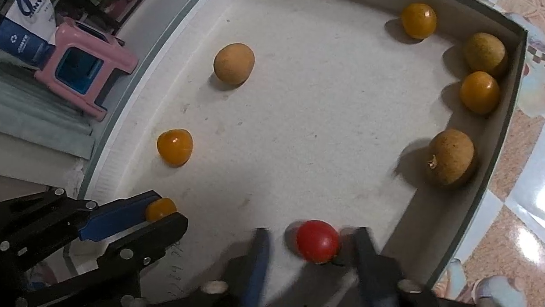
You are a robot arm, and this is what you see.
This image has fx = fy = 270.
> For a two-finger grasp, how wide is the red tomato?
0.8 in
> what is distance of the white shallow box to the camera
4.1 in
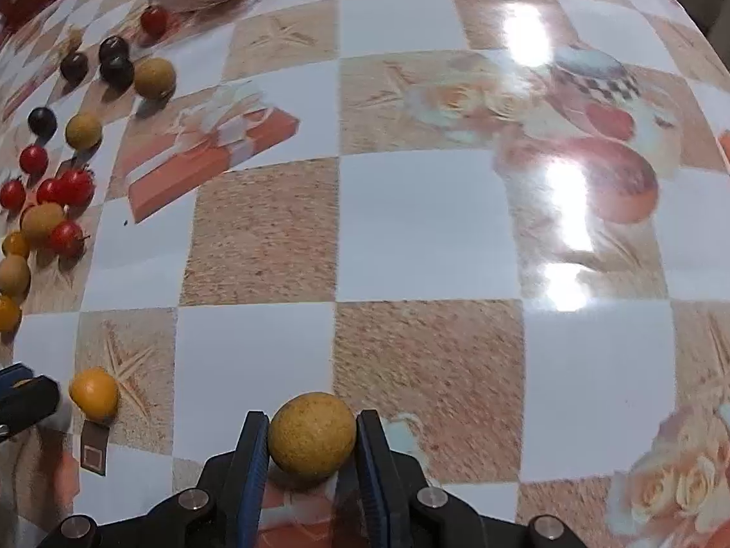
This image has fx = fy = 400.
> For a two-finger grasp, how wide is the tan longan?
1.1 in
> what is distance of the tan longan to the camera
4.1 in
